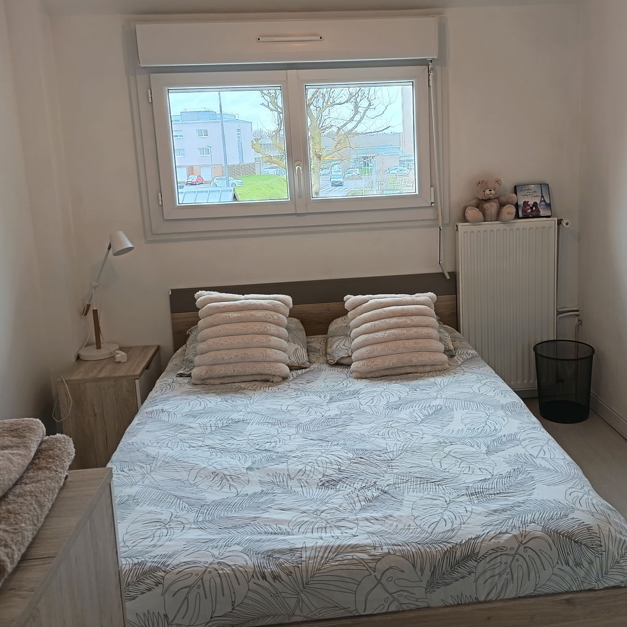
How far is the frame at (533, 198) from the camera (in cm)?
353.2
